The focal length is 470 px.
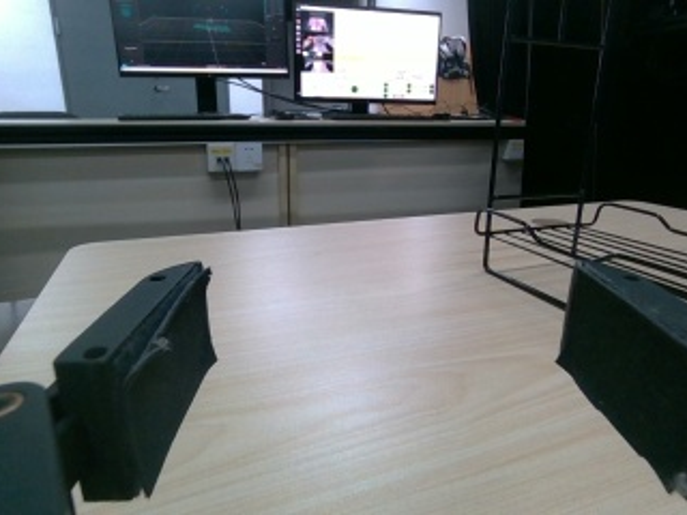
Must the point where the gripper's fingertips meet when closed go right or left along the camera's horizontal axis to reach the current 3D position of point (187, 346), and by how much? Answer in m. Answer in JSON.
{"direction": "left", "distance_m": 0.036}

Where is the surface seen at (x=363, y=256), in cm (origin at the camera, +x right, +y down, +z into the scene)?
(1.9, -0.1, 44.2)

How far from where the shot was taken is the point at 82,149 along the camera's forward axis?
111.1cm

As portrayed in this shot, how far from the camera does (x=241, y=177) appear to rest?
1287 millimetres

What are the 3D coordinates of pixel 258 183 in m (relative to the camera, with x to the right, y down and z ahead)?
(-0.239, -0.208, 1.309)

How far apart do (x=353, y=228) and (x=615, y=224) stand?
1.087ft

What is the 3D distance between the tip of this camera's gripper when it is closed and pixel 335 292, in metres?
0.244

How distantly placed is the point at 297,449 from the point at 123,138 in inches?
42.43

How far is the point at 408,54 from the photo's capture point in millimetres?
1344

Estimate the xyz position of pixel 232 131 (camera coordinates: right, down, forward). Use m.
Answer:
(-0.281, -0.318, 1.178)

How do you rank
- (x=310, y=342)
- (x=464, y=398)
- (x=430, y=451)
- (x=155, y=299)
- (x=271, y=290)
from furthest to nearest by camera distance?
(x=271, y=290), (x=310, y=342), (x=464, y=398), (x=430, y=451), (x=155, y=299)

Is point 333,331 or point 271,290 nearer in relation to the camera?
point 333,331

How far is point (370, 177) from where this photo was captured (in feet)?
4.533

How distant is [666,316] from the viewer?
0.219ft

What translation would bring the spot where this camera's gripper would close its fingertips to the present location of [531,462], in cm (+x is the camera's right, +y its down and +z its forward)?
(6.7, 7.5, 7.4)

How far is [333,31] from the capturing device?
125.4cm

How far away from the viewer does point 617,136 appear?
1.199 m

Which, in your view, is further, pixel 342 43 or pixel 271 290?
pixel 342 43

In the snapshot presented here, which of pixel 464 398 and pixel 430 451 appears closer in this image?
pixel 430 451

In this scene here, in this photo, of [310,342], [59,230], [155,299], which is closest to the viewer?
[155,299]

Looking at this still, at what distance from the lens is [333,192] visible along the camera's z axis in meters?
1.378

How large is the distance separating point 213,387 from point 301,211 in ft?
3.800

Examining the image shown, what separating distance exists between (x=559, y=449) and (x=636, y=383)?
147 mm

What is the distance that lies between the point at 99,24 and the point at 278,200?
53.14 inches

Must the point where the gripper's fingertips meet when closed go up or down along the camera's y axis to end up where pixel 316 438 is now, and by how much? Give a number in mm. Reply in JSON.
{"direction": "down", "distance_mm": 71}

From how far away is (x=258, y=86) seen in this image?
4.799 feet

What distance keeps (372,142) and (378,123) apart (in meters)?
0.082
